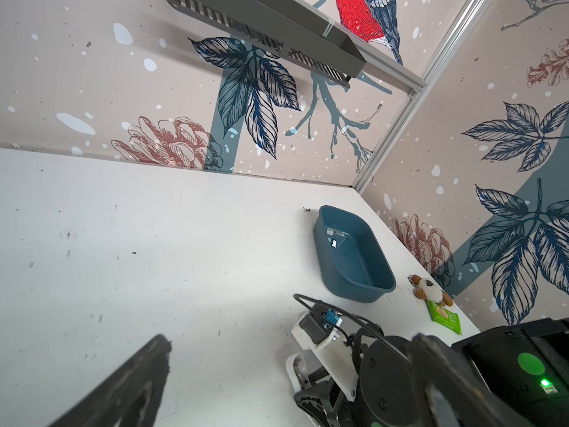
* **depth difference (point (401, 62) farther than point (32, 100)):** 28.3 cm
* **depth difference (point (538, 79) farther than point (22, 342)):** 29.0 cm
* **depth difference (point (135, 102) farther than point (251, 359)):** 17.4 cm
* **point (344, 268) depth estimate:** 59.8 cm
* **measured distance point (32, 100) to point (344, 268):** 73.0 cm
